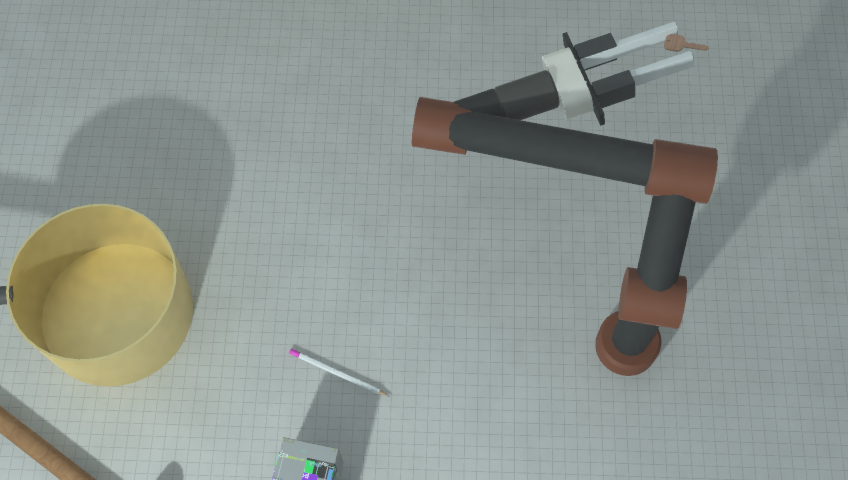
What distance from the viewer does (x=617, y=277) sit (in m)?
1.415

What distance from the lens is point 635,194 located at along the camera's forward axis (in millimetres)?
1462

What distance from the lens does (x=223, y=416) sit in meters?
1.345

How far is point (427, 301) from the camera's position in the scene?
4.604 feet

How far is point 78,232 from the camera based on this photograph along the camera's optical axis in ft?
4.518

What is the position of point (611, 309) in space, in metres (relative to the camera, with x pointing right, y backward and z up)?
(0.239, -1.398, -0.089)

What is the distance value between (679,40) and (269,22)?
59.9 centimetres

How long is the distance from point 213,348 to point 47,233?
24.6cm

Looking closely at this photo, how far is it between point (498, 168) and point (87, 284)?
1.836 feet

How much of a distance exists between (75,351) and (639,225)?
0.742 meters

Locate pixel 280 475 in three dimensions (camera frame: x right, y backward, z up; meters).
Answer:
(-0.163, -1.241, -0.267)

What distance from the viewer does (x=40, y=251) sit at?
53.12 inches

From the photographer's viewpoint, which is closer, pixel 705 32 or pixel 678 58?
pixel 678 58

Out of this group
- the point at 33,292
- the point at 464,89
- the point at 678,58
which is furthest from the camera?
the point at 464,89

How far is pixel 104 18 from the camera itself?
5.172 feet

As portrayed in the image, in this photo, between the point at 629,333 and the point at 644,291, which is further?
the point at 629,333

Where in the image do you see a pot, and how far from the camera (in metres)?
(100, 294), 1.405 metres

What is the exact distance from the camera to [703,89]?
1525 mm
